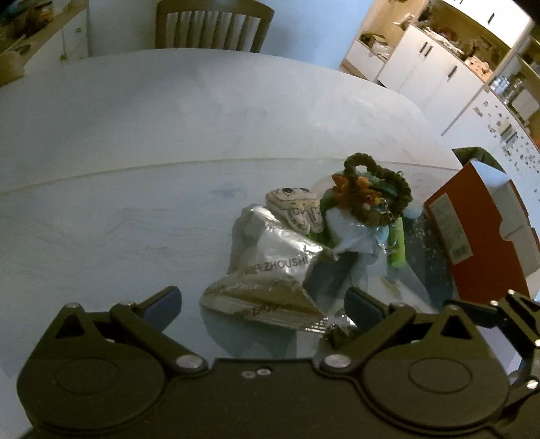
Tell me the distance between the camera and pixel (266, 96). In cm, please. Roughly is fine. Answer in JSON. -> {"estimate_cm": 32}
Tell me the distance between the camera and pixel (112, 337). In cm, please. Roughly is fine. Answer in JSON. -> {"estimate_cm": 7}
What's the distance between pixel (112, 337) and pixel (266, 96)? In cm, please. Roughly is fine. Answer in JSON. -> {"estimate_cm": 34}
